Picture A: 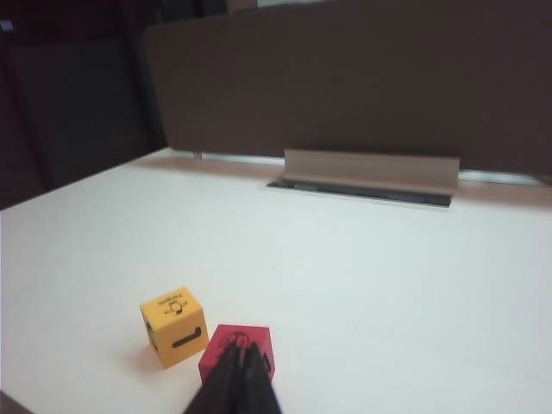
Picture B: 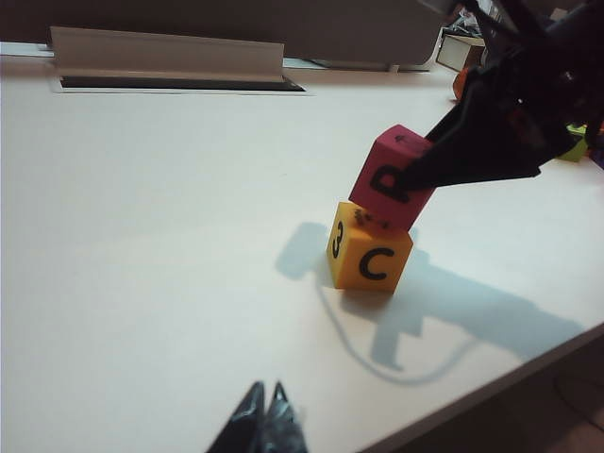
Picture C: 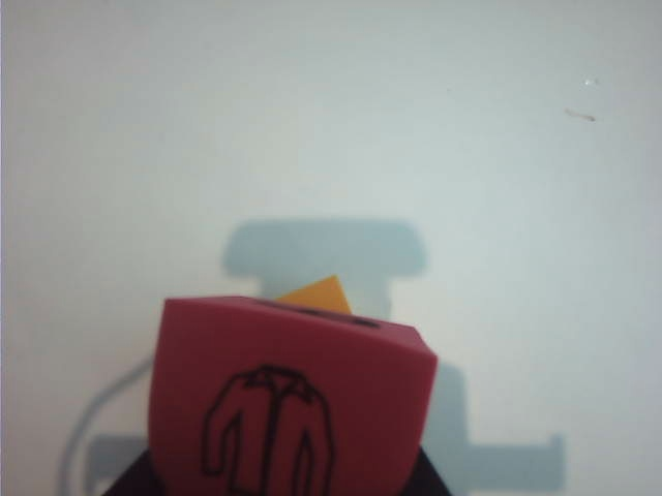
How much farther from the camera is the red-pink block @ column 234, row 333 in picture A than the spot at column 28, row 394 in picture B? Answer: 5.2in.
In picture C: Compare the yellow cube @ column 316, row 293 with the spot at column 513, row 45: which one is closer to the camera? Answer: The yellow cube @ column 316, row 293.
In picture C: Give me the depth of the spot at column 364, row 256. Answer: 8.1in.
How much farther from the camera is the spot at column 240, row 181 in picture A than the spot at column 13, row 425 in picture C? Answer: 27.8in.
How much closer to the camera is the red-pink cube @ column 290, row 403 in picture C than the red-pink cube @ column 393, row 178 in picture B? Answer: 8.6in.
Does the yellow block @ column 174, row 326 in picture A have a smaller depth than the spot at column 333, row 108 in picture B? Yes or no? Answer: Yes.
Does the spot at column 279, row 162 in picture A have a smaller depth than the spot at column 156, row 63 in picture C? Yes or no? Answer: No.
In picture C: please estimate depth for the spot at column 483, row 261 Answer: 8.0in.
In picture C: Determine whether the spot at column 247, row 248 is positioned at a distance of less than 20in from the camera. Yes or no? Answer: Yes.
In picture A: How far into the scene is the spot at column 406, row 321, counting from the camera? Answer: 16.6in.
